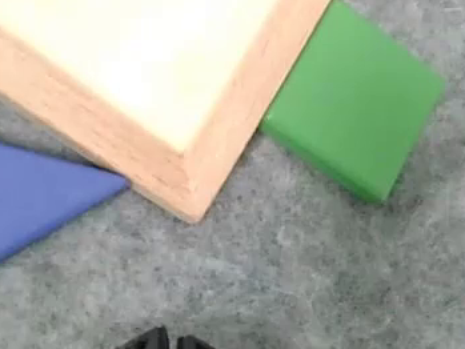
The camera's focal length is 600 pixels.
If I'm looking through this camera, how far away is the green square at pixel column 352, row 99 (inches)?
5.4 in
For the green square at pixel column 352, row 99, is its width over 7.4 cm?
no
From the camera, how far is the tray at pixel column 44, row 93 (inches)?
4.9 in
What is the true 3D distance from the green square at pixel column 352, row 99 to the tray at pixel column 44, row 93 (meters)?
0.068 m
